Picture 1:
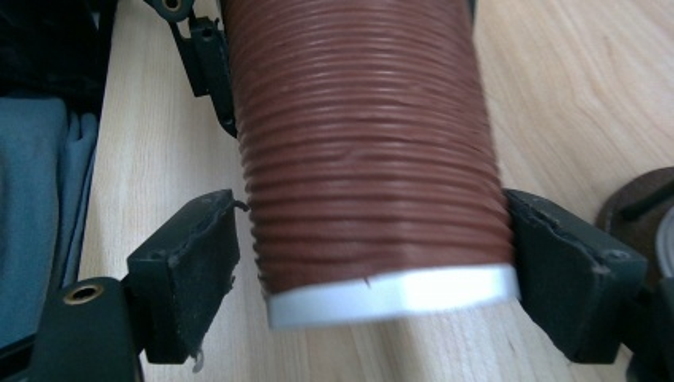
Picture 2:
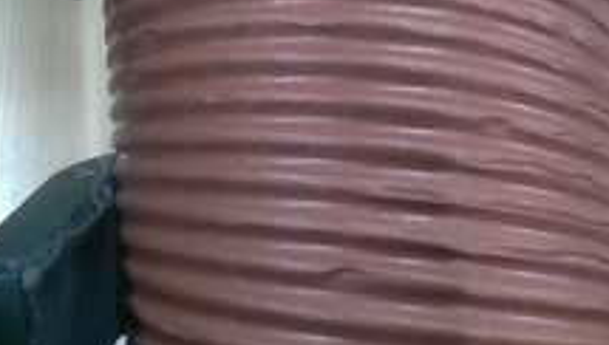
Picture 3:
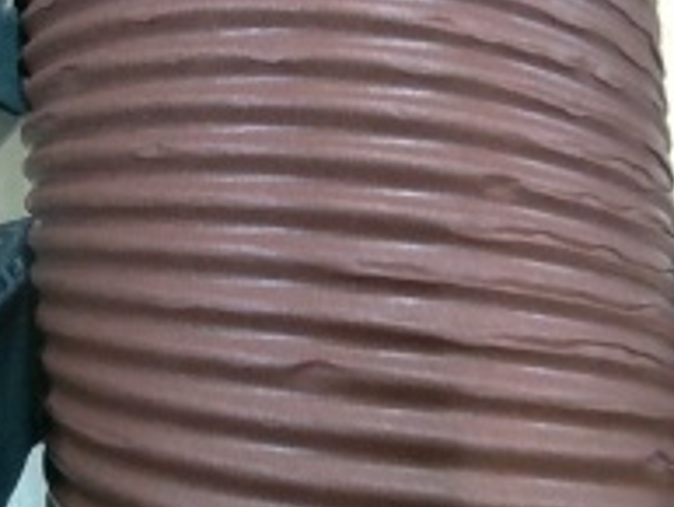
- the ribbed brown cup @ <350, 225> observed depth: 5.9 centimeters
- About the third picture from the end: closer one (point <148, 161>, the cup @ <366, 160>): the cup @ <366, 160>
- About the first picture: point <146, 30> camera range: 27.0 centimeters
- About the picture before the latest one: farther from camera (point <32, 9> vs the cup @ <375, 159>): point <32, 9>
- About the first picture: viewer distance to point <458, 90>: 6.8 centimeters
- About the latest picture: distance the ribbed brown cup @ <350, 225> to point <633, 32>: 3.6 centimeters
